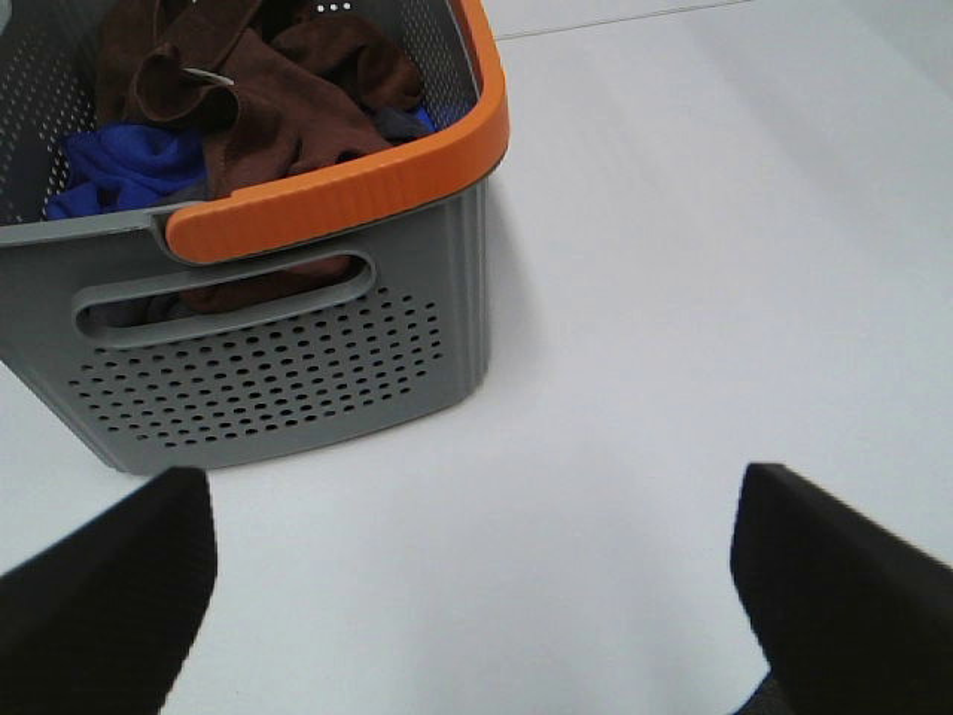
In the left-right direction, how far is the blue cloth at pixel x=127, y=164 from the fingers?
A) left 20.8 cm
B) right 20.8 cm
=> A
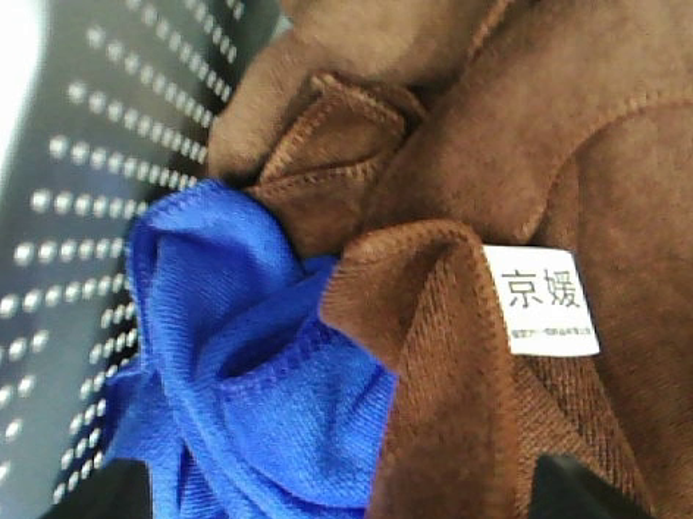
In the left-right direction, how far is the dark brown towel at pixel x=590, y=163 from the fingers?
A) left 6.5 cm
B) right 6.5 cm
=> B
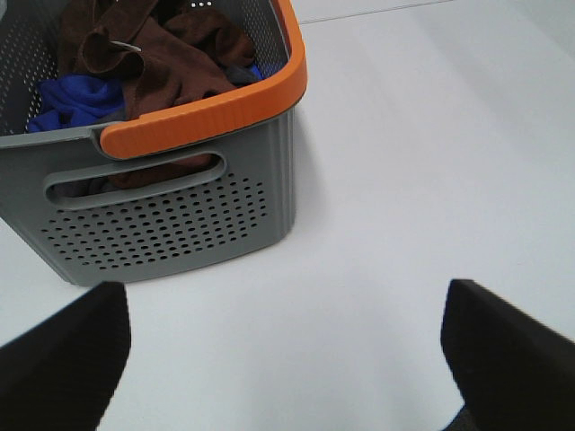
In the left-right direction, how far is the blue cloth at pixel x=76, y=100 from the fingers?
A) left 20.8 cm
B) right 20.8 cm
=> A
